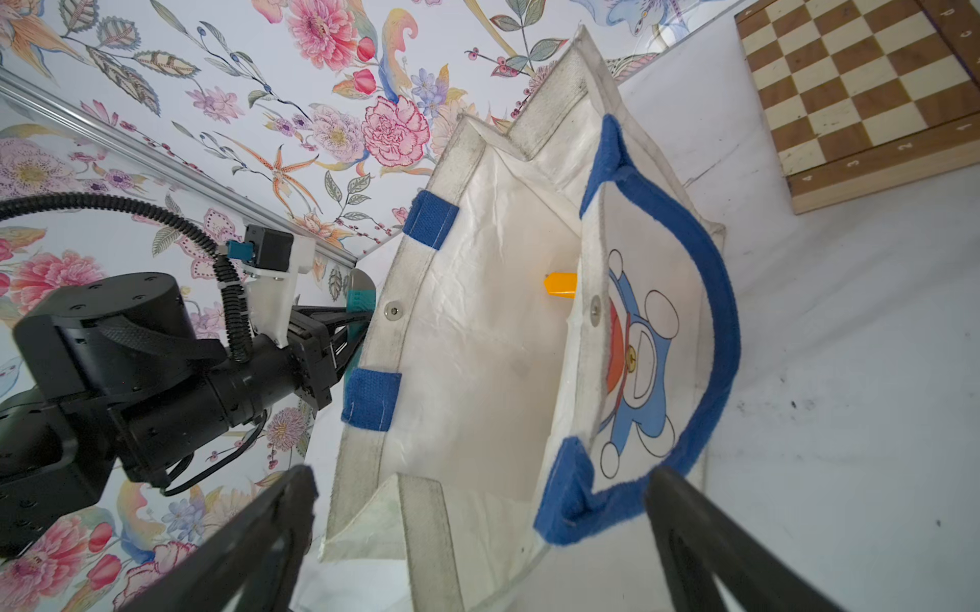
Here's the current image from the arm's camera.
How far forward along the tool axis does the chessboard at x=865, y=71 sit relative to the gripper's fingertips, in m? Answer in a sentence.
The fingertips would draw level with the chessboard at x=865, y=71 after a forward move of 0.260 m.
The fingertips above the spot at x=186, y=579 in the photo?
Yes.
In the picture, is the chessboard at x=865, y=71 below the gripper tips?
No.
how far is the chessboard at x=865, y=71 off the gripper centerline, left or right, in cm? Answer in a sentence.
The lateral move that lines the hand up with the chessboard at x=865, y=71 is 30.9 cm right.
